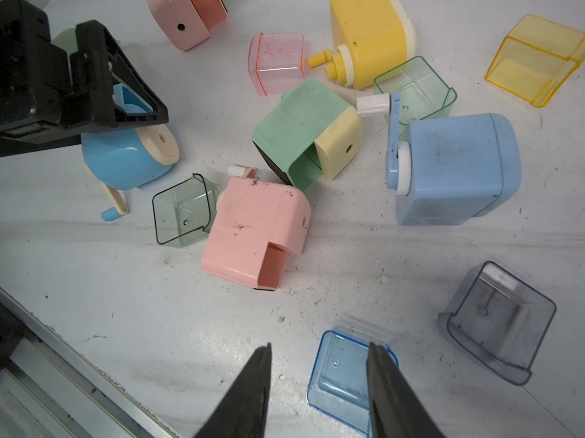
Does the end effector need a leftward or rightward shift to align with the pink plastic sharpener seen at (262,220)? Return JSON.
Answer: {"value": "left"}
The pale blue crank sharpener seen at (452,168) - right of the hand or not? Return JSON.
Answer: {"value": true}
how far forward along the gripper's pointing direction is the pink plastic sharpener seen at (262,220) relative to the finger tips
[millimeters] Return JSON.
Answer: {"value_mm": 102}
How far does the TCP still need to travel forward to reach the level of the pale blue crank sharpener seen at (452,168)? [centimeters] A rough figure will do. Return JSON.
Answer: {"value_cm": 8}
